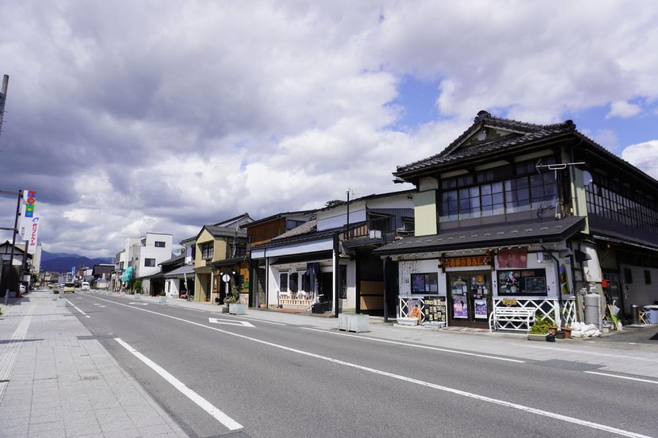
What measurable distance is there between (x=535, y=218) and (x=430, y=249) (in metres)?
4.32

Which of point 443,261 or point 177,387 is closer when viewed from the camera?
point 177,387

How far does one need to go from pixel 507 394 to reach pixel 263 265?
2829 centimetres

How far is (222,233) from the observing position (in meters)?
44.7

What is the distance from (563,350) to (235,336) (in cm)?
1021

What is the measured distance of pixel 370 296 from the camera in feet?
82.9

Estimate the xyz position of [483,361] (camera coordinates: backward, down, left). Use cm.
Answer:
(-984, 341, -371)

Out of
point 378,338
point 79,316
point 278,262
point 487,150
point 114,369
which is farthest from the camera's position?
point 278,262

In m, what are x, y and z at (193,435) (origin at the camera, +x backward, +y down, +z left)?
(-4.80, 2.53, 1.59)

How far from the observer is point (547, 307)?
585 inches

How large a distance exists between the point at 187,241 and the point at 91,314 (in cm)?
3270

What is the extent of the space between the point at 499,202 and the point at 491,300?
13.9 feet

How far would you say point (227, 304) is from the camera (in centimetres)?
3100

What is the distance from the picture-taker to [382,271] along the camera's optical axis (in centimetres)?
2608

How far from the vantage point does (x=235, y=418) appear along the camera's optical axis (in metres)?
5.40

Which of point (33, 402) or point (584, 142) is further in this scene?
point (584, 142)

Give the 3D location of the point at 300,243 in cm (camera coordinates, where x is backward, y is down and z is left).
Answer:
(-2791, 163, 194)

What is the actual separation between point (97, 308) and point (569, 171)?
30503 millimetres

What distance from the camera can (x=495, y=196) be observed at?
1794 cm

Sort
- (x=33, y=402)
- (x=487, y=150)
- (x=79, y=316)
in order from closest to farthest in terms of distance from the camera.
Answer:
(x=33, y=402) → (x=487, y=150) → (x=79, y=316)

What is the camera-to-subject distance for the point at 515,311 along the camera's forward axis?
51.3 ft

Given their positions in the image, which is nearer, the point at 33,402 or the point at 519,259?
the point at 33,402

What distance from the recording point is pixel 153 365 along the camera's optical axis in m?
8.94
